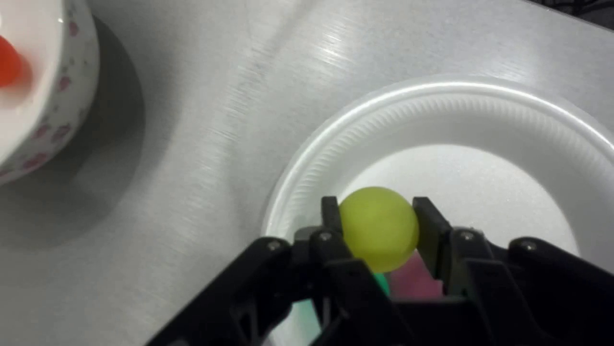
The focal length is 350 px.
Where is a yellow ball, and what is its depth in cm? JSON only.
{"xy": [378, 214], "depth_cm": 15.5}
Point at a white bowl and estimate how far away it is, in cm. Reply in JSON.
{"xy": [48, 29], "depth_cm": 25.0}
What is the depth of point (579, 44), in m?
0.217
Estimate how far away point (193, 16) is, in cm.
25.0
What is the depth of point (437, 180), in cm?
21.9
